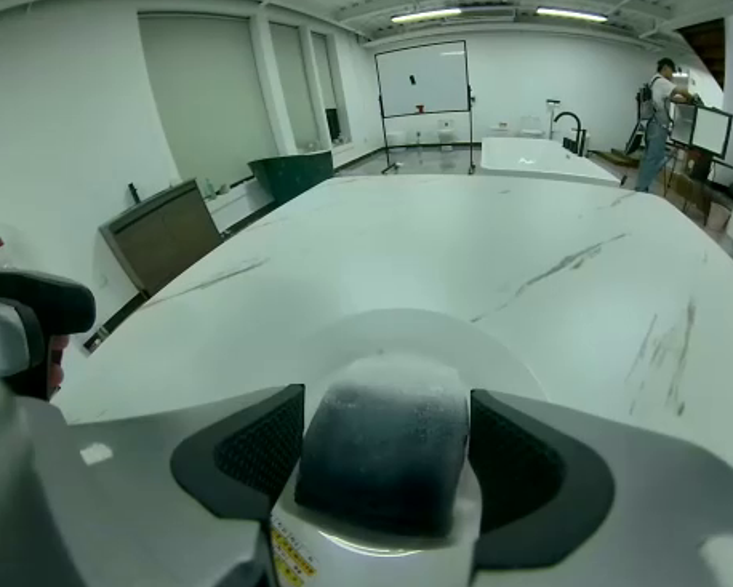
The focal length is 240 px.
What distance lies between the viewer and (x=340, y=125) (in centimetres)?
396.4

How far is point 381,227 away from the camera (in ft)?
0.932

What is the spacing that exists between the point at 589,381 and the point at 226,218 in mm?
3063

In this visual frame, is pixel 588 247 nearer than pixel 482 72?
Yes

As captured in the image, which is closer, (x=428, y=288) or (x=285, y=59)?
(x=428, y=288)

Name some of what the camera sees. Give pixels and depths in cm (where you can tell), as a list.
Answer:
- small jar (381, 424)
- round white plate (500, 347): 13.2 cm

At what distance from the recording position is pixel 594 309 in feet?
0.433

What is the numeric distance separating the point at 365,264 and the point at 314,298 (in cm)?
6.0

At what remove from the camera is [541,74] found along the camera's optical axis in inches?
104.13

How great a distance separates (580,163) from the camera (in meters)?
1.068

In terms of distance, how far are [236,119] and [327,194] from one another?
3.120 metres

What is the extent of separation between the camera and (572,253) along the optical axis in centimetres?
18.2

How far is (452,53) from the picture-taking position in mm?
1986

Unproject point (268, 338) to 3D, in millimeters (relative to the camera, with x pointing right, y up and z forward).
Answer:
(-75, -35, 178)

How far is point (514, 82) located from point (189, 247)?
18.233 ft

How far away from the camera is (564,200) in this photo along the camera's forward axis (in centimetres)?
26.7

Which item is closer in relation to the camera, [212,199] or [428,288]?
[428,288]

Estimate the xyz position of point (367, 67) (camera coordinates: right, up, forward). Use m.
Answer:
(-0.094, 4.668, 3.784)
